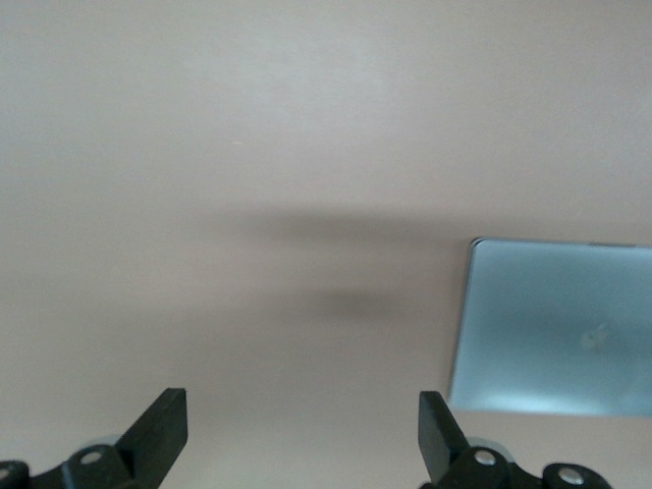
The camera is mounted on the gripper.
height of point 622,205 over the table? Its height is 0.0 cm.
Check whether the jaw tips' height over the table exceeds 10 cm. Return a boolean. true
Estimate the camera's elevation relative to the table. It's 40.9 cm up.
